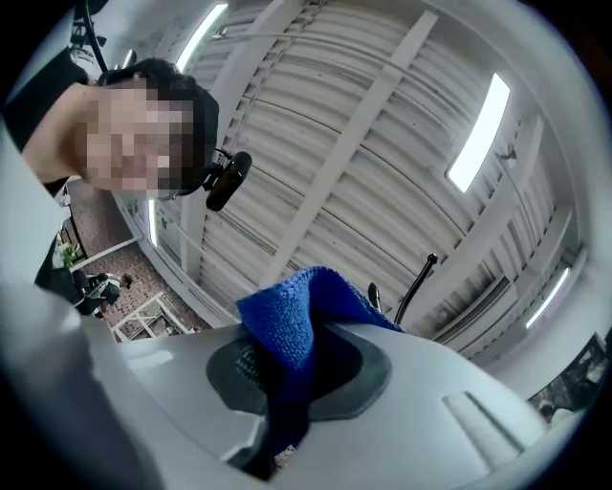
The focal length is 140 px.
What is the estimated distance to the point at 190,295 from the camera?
2606mm

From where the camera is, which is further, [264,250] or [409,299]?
[264,250]

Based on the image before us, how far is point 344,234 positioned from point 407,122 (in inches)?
53.99

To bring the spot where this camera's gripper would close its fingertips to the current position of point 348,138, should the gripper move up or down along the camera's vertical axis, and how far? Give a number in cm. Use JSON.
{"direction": "up", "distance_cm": 93.5}

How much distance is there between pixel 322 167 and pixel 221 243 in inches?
81.38

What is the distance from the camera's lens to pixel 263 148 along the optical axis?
151.5cm

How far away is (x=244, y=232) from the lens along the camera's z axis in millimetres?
2058

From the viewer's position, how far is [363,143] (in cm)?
121.0

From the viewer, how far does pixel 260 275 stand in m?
2.30

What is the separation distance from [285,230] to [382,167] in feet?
4.31

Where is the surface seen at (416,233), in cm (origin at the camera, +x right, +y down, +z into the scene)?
(123.7, -9.0, 135.4)

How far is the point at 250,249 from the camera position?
2.15m

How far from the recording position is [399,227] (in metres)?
1.39

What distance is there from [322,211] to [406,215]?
3.012ft

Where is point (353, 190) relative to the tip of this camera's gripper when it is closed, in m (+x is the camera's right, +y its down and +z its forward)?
(0.525, -0.589, 1.314)

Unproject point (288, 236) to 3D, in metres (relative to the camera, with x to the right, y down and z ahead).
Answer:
(-0.168, -0.058, 1.560)

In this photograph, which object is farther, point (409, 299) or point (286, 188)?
point (286, 188)

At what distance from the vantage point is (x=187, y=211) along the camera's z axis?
180.2cm

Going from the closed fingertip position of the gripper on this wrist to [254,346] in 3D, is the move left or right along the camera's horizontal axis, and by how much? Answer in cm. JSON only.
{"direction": "left", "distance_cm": 1.9}

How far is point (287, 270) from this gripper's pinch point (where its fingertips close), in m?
2.01

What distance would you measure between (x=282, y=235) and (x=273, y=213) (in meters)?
0.31

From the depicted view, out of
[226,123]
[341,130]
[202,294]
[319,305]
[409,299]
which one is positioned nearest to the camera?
[319,305]

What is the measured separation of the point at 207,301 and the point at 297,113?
3.48 m

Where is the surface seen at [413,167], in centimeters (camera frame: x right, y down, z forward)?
(108.7, -73.6, 113.7)

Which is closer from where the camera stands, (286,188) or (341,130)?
(341,130)

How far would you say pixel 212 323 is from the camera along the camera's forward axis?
2.44 meters

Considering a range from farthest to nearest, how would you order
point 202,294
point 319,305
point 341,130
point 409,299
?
point 202,294
point 341,130
point 409,299
point 319,305
